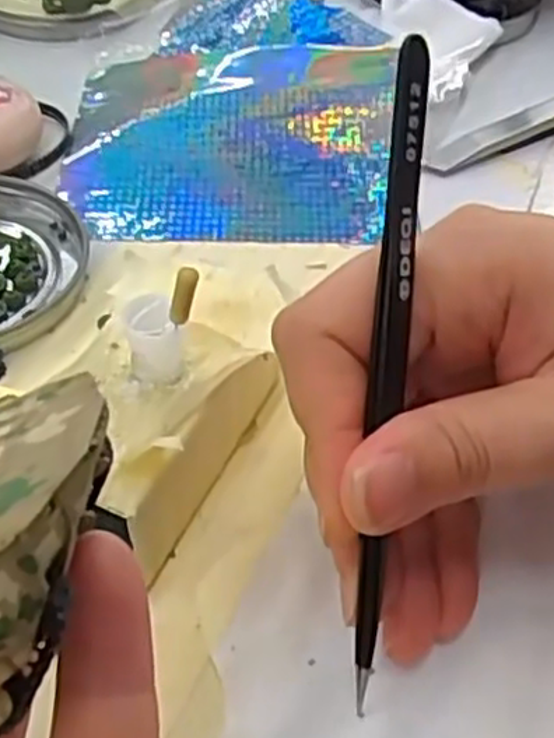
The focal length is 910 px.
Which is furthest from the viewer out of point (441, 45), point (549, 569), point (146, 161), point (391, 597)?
point (441, 45)

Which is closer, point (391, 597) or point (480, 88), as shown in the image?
point (391, 597)

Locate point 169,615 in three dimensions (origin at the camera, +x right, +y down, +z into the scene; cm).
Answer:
(-2.4, 5.6, 20.5)

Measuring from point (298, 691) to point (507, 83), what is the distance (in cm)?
27.6

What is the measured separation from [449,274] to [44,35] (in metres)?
0.271

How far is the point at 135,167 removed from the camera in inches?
12.68

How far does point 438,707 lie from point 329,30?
0.888 ft

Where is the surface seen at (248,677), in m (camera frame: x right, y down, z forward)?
(-0.006, 0.067, 0.194)

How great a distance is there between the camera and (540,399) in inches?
7.00

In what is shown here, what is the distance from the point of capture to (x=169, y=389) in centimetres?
20.8

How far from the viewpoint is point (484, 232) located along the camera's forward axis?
0.181 m

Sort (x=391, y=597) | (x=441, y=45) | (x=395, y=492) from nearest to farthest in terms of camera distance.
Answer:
1. (x=395, y=492)
2. (x=391, y=597)
3. (x=441, y=45)

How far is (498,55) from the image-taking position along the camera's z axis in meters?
0.384

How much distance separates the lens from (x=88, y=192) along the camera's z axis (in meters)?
0.317

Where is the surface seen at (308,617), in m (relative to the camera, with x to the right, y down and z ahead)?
(0.007, 0.057, 0.204)

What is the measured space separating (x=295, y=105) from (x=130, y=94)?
6.3 centimetres

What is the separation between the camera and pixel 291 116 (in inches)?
13.21

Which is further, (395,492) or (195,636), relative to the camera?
(195,636)

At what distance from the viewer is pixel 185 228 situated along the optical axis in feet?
0.996

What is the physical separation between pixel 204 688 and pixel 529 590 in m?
0.079

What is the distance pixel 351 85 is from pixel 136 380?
0.183 metres

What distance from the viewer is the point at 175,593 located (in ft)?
0.685
